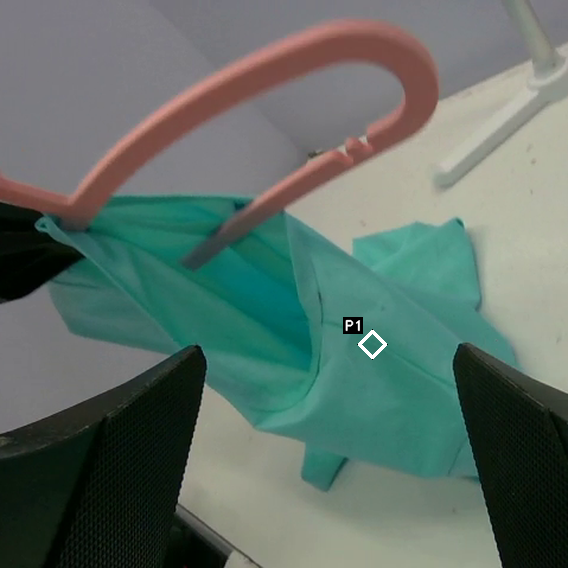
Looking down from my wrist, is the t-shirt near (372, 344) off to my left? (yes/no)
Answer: No.
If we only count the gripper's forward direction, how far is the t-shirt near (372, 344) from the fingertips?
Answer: About 8.9 cm.
